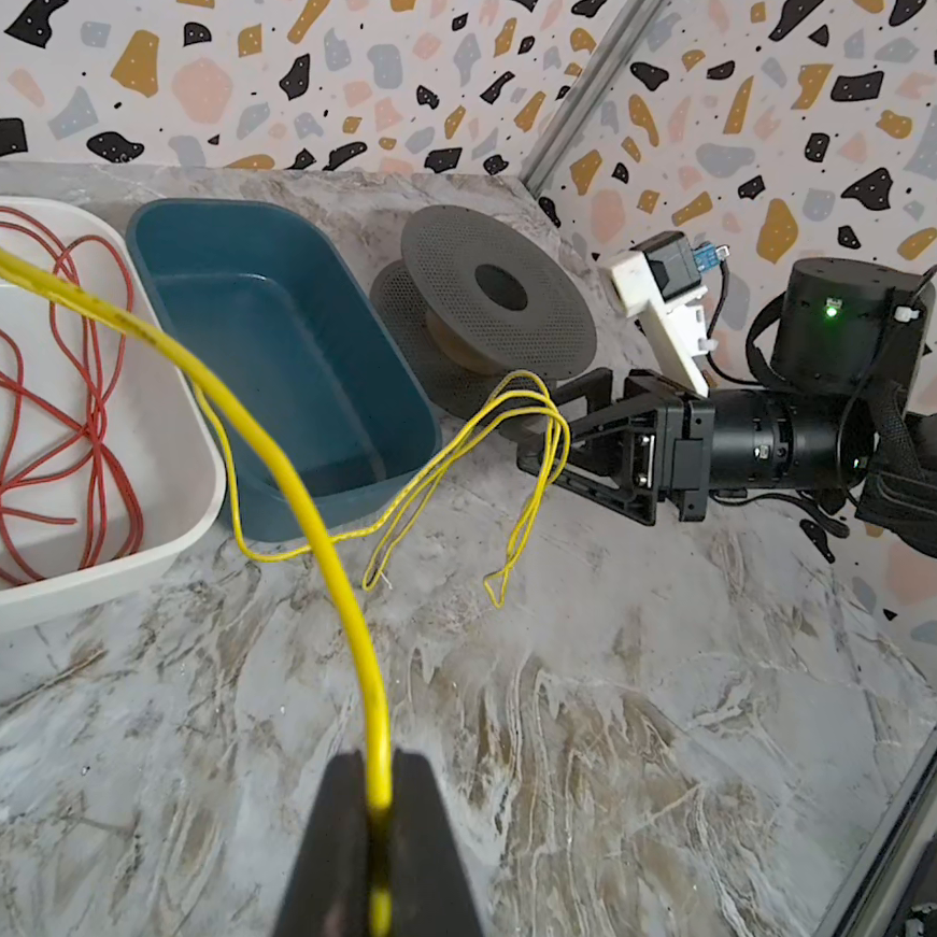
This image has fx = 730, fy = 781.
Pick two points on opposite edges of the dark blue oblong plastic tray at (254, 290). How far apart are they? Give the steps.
Real size: about 25.0 cm
Opposite edges: (176, 199), (408, 478)
Apparent size = sqrt((408 - 176)^2 + (478 - 199)^2) = 363 px
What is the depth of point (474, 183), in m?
0.885
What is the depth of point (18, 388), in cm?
43.5
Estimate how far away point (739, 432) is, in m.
0.413
